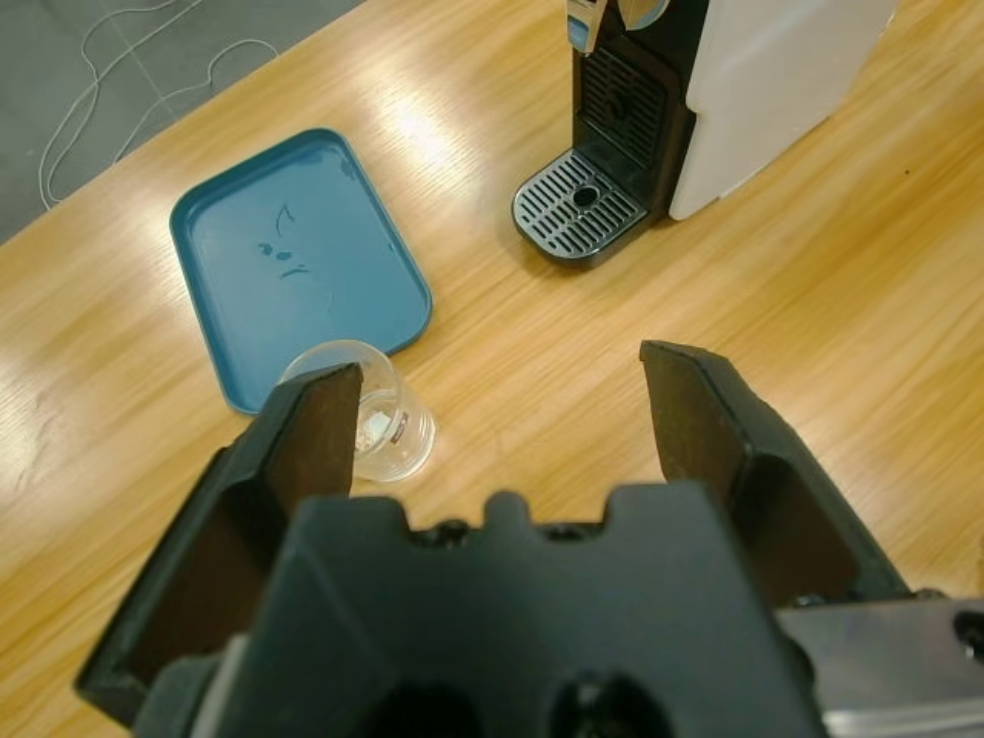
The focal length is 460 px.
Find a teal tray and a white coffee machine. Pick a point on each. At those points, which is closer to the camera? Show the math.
Teal tray: at (294, 262), depth ≈ 37.7 cm
White coffee machine: at (769, 63), depth ≈ 24.6 cm
Compare the depths: 24.6 < 37.7
Closer to the camera: white coffee machine
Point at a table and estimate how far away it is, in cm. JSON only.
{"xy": [508, 329], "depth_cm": 33.6}
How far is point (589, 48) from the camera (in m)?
0.22
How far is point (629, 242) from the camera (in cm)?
33.6
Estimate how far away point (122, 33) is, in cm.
180.5
